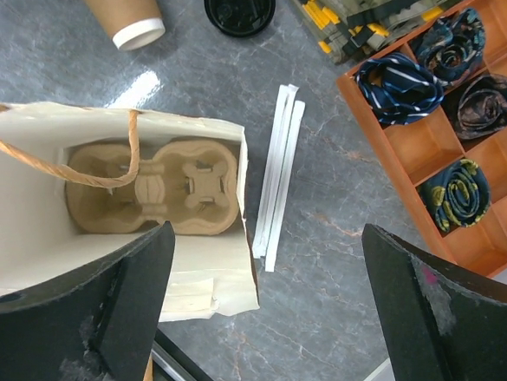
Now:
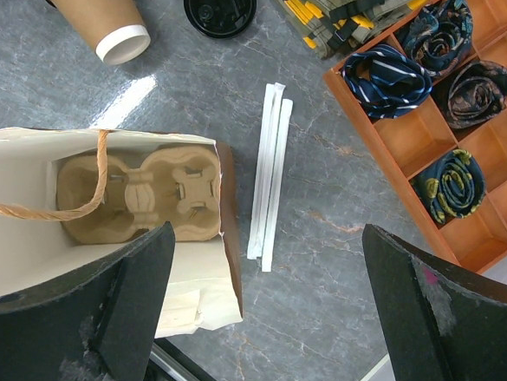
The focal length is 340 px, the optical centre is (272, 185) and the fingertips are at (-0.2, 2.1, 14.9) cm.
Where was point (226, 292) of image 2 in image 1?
[240, 283]
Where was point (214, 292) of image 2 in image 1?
[228, 281]
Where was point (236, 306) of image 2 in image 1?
[253, 295]
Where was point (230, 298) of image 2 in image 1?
[245, 288]
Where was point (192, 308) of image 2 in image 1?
[207, 295]
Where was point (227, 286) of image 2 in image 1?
[241, 277]
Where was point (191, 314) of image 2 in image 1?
[206, 300]
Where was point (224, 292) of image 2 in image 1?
[238, 282]
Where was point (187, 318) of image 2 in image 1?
[203, 304]
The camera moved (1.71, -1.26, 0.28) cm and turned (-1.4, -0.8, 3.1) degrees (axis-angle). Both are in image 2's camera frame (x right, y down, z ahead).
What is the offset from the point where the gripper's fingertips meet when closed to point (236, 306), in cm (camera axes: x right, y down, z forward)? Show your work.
Same point in image 1: (253, 295)
Lens distortion: small
Corrected for the turn = (253, 295) rotated by (1.4, 0.8, -3.1) degrees = (264, 287)
Disparity in x = 264 - 236 = 28 px
Pixels from centre = 264 - 272 = -8 px
Depth = (focal length * move right - pixels from centre * move ahead) / disparity = (340 * 1.71 - (-8) * 0.28) / 28 = (581.4 - (-2.24)) / 28 = 583.64 / 28 = 20.8 cm
Right of the camera = (x - centre x) * depth / focal length = (236 - 272) * 20.8 / 340 = -2.2 cm
Down from the camera = (y - centre y) * depth / focal length = (306 - 185) * 20.8 / 340 = 7.4 cm
Offset = (right, down, depth) - fingertips = (-2.2, 7.4, 20.8) - (-0.2, 2.1, 14.9) = (-2.0, 5.3, 5.9) cm
If I closed now, would that point be between the fingertips? no
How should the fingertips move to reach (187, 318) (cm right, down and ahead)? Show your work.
Same point in image 1: (203, 304)
Lens distortion: small
Corrected for the turn = (203, 304) rotated by (1.4, 0.8, -3.1) degrees = (215, 298)
Disparity in x = 215 - 187 = 28 px
Pixels from centre = 215 - 272 = -57 px
Depth = (focal length * move right - pixels from centre * move ahead) / disparity = (340 * 1.71 - (-57) * 0.28) / 28 = (581.4 - (-15.96)) / 28 = 597.36 / 28 = 21.3 cm
Right of the camera = (x - centre x) * depth / focal length = (187 - 272) * 21.3 / 340 = -5.3 cm
Down from the camera = (y - centre y) * depth / focal length = (318 - 185) * 21.3 / 340 = 8.3 cm
Offset = (right, down, depth) - fingertips = (-5.3, 8.3, 21.3) - (-0.2, 2.1, 14.9) = (-5.1, 6.2, 6.4) cm
If I closed now, would that point be between the fingertips? no
